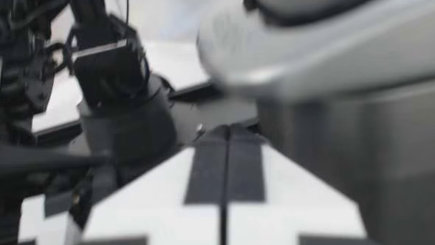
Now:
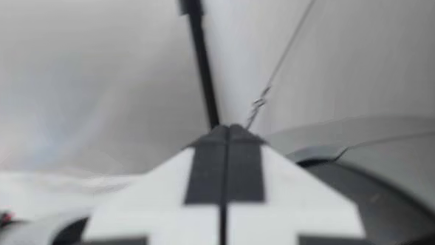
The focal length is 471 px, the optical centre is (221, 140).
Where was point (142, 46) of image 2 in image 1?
out of view
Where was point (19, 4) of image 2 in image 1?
out of view
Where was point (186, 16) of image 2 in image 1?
out of view
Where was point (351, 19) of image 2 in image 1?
out of view
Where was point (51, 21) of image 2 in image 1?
out of view
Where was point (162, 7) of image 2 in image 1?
out of view
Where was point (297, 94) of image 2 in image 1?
out of view
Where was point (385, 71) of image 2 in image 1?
out of view
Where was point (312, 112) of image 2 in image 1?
out of view
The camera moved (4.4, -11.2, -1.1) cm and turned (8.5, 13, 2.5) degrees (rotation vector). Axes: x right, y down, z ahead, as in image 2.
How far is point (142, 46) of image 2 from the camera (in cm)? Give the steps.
Match in image 1: out of view, so can't triangulate
Depth by eye ~ 77.3 cm
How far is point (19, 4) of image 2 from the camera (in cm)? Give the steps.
Match in image 1: out of view, so can't triangulate
Depth by eye ~ 75.4 cm
